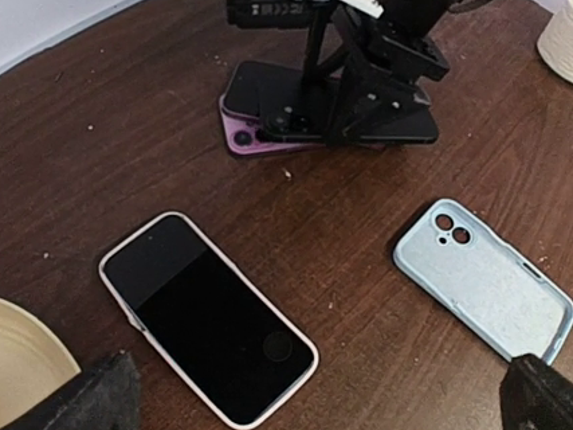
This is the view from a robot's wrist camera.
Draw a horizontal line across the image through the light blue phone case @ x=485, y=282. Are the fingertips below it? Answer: yes
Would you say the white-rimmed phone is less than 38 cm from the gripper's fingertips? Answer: yes
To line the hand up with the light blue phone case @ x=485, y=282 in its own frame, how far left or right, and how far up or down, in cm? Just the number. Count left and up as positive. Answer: -12.7, -13.8
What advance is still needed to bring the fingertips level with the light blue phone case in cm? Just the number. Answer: 19.1
